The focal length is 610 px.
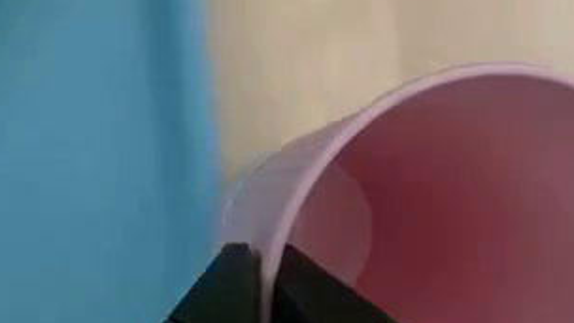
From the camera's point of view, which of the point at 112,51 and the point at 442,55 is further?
the point at 442,55

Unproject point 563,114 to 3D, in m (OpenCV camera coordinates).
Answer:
(0.046, -0.008, 0.111)

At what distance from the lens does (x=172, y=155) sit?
0.802 ft

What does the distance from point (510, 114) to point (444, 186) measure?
0.125ft

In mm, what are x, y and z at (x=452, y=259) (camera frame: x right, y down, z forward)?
(40, 24, 156)

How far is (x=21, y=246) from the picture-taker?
228 mm

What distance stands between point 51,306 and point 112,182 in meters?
0.055

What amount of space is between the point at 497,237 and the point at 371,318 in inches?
3.02

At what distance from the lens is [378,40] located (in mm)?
293

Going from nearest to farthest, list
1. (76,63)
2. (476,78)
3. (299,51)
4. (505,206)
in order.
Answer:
1. (476,78)
2. (505,206)
3. (76,63)
4. (299,51)

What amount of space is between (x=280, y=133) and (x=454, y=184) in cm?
13.2

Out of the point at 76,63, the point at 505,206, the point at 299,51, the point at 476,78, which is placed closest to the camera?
the point at 476,78

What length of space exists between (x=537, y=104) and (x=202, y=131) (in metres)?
0.148

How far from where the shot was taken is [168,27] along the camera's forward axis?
0.242 m

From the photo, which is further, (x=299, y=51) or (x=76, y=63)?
(x=299, y=51)

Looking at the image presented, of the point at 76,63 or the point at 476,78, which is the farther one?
the point at 76,63

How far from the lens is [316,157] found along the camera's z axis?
0.092 meters

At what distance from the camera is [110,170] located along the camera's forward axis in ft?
0.797

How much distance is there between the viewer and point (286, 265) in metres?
0.094

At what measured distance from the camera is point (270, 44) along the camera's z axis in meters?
0.274

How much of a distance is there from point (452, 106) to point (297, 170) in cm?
4.1

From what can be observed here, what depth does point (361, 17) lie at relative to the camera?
291 mm

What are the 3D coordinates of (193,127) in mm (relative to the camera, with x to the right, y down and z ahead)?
(-37, -13, 237)
